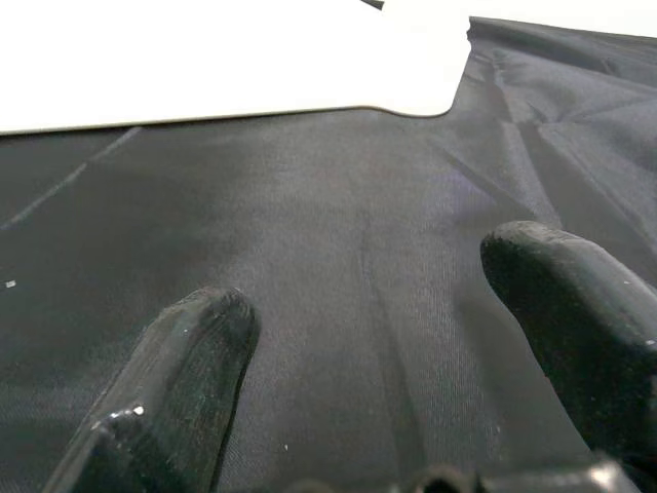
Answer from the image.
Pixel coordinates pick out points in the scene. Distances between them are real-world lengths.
Between the spot at pixel x=45, y=415 and the spot at pixel x=536, y=123, the distance is 26 centimetres.
The depth at the spot at pixel x=105, y=399 is 6 centimetres.
The estimated distance from the spot at pixel x=16, y=189 to the spot at pixel x=603, y=266 is 19 centimetres.
